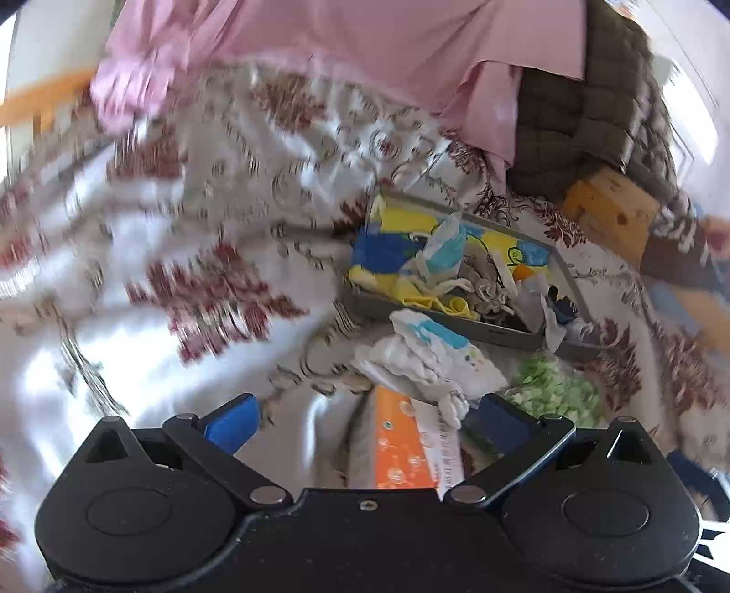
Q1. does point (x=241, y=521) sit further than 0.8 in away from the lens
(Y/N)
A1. Y

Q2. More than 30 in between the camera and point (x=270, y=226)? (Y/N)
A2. N

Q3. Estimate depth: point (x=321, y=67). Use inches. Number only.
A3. 22.4

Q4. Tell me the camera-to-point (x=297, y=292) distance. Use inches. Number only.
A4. 14.4

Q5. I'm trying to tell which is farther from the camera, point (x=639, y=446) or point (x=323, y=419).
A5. point (x=323, y=419)

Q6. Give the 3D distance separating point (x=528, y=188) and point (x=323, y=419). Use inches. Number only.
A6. 29.7

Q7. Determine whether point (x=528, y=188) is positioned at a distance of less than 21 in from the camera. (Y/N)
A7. N

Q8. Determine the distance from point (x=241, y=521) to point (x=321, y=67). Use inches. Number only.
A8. 29.9

